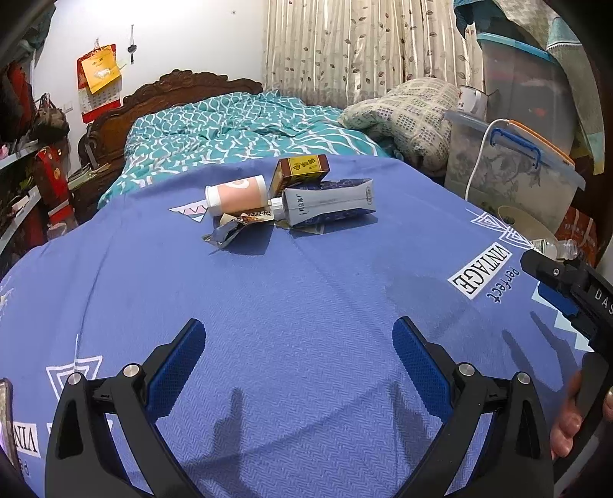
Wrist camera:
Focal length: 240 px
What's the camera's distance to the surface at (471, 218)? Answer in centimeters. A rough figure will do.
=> 33 cm
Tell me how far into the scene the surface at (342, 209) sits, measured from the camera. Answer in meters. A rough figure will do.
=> 0.28 m
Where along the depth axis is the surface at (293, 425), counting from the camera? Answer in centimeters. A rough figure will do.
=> 12 cm
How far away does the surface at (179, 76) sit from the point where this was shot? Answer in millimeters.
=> 1334 mm
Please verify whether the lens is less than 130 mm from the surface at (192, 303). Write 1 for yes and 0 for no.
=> 0
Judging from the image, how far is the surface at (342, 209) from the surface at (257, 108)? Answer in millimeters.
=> 1684 mm
